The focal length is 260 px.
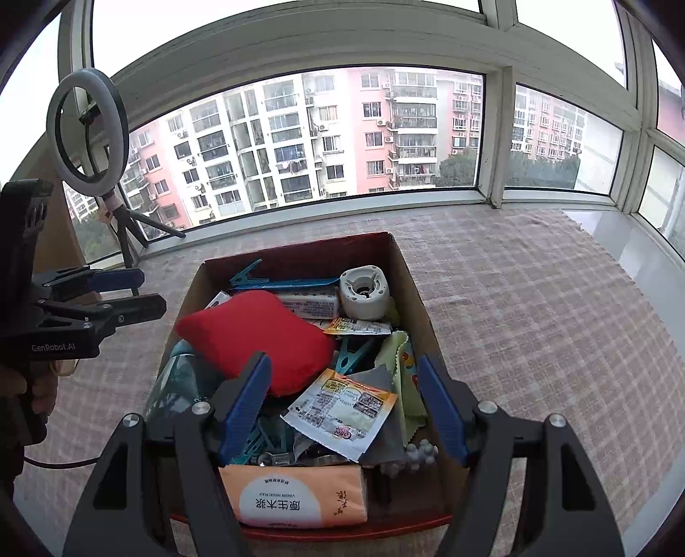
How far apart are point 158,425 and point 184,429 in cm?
1.5

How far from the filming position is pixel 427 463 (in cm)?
16.2

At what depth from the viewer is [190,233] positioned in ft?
1.761

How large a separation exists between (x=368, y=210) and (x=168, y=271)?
0.447 m

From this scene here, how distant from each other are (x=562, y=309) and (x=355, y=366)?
335 millimetres

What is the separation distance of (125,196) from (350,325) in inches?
24.55

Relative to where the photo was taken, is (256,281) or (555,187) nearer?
(256,281)

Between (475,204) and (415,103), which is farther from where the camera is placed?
(475,204)

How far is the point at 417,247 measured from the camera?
0.438 m

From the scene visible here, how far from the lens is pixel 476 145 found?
0.482 m

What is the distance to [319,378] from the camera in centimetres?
19.1

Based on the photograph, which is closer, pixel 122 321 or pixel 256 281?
pixel 122 321

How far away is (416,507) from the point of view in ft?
0.535

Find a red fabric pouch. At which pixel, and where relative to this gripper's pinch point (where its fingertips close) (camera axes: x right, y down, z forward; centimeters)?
(257, 339), offset (-6.9, 0.5, 6.8)

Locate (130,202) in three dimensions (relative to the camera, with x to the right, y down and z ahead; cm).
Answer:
(-52.2, -20.3, 46.5)

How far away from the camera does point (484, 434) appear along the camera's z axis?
0.062 m

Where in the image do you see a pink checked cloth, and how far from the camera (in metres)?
(535, 321), 0.294 metres

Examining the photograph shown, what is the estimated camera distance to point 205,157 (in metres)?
0.445

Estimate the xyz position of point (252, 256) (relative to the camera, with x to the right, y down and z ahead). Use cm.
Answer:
(-11.5, -3.7, 31.8)
